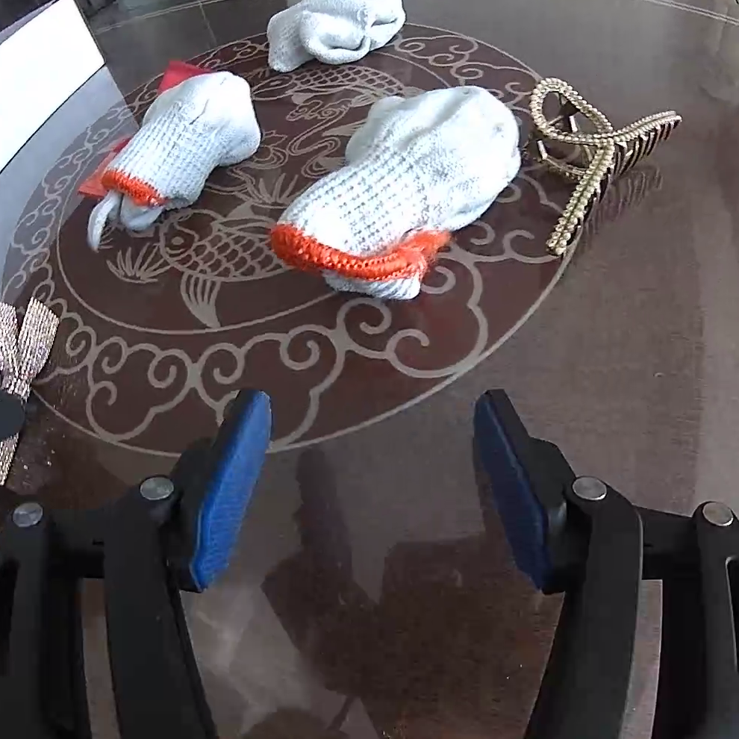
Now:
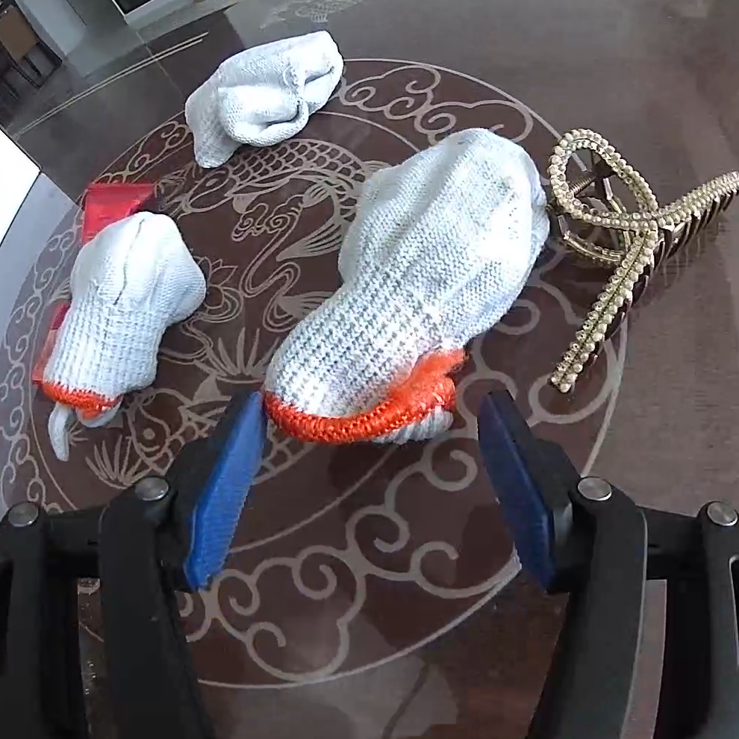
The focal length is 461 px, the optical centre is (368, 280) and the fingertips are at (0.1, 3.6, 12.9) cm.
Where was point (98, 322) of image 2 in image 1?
[171, 134]
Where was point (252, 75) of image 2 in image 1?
[333, 7]
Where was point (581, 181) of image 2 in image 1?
[554, 118]
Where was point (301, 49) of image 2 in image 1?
out of view
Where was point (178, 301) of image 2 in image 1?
[236, 143]
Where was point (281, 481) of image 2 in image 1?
[289, 276]
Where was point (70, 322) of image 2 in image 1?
[145, 132]
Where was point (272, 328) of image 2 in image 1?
[308, 175]
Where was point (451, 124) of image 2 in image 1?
[478, 75]
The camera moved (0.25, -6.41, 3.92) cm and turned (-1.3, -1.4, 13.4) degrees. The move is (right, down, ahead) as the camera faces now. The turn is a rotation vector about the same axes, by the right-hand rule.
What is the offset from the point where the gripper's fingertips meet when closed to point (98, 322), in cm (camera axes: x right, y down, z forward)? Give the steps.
Same point in image 1: (171, 134)
Lens distortion: too large to triangulate
Depth by eye ≈ 14.8 cm
Right of the camera ≈ -9.9 cm
Down from the camera ≈ 1.5 cm
Offset = (right, down, depth) − fingertips = (-9.9, 1.5, 14.8) − (0.1, 3.6, 12.9) = (-10.0, -2.1, 1.9) cm
Between the fingers? no
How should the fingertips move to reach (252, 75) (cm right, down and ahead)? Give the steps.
Same point in image 1: (333, 7)
Lens distortion: too large to triangulate
Depth by eye ≈ 20.5 cm
Right of the camera ≈ -5.7 cm
Down from the camera ≈ -10.1 cm
Offset = (right, down, depth) − fingertips = (-5.7, -10.1, 20.5) − (0.1, 3.6, 12.9) = (-5.8, -13.7, 7.6) cm
Between the fingers? no
